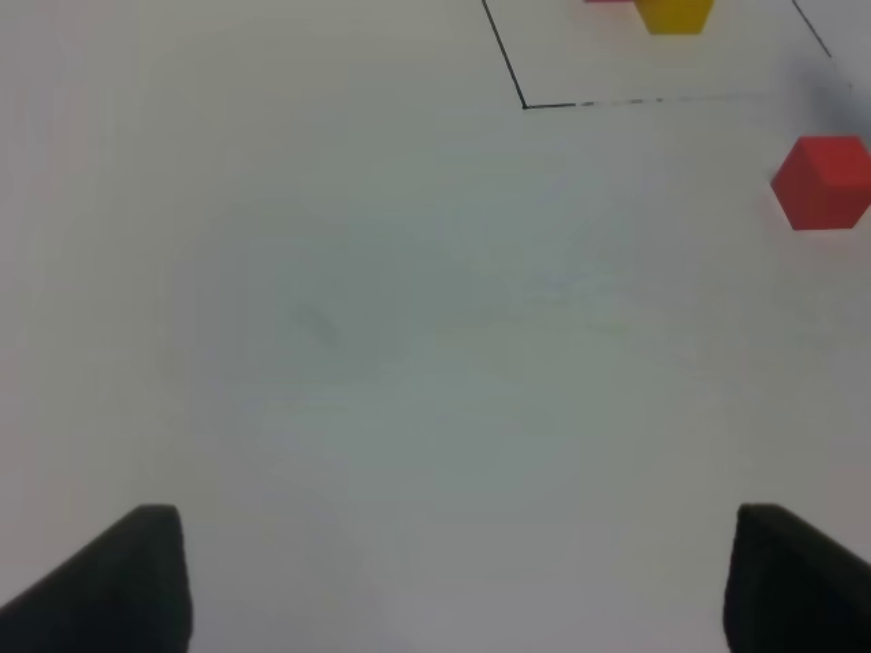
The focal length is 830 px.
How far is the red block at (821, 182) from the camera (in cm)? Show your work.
Real size ≈ 5.4 cm
Opposite edges: (821, 136), (821, 229)
Size in the image = 229 - 136 = 93 px
Depth = focal length * real size / size in the image = 830 * 5.4 / 93 = 48.2 cm
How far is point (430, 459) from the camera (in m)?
0.38
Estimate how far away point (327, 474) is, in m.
0.38
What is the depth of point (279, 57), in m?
0.54
